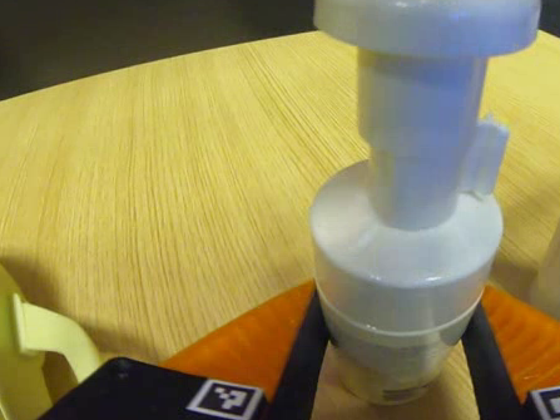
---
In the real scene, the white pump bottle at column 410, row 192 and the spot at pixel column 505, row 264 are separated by 175 millimetres, point to point.
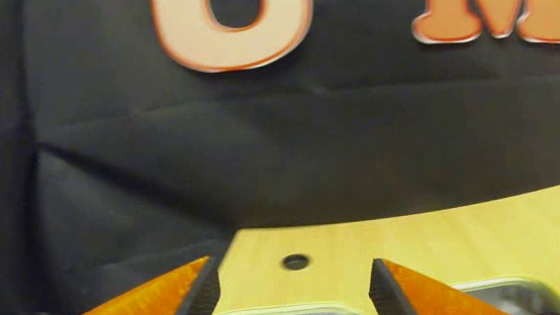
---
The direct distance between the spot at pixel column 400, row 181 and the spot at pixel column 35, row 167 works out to 721 millimetres.
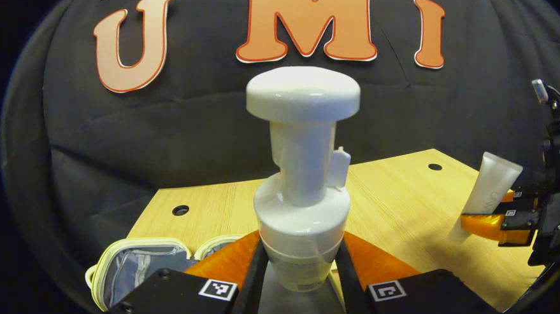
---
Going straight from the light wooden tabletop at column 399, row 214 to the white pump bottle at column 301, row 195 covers 463 millimetres.
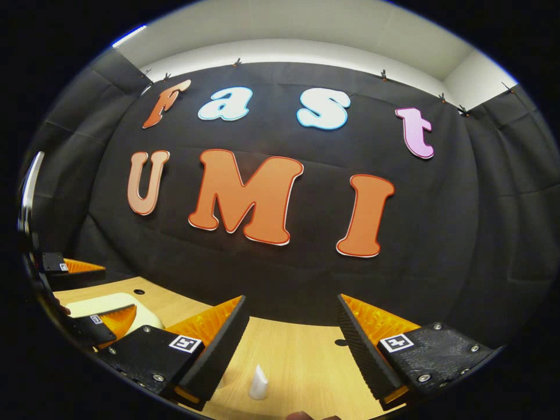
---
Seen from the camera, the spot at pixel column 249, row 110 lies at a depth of 588 millimetres.
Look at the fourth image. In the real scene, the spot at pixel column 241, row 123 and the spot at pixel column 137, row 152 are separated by 486 millimetres, point to point.
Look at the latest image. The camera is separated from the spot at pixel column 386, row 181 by 518 millimetres.
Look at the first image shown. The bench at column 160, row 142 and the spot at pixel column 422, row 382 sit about 295 millimetres from each other.
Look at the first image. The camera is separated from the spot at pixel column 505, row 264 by 210 millimetres.
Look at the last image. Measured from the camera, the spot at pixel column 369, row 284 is 522 millimetres away.
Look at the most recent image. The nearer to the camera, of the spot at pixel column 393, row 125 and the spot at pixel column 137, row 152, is the spot at pixel column 393, row 125.
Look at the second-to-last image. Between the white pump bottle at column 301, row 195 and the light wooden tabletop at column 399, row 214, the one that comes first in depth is the white pump bottle.
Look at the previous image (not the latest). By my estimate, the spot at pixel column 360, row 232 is 399 millimetres from the camera.
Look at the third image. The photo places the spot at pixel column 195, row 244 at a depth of 388 millimetres.
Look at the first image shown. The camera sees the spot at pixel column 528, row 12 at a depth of 46 millimetres.
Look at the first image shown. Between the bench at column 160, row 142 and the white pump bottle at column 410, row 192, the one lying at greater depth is the bench.
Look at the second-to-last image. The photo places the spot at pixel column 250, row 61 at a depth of 429 millimetres.
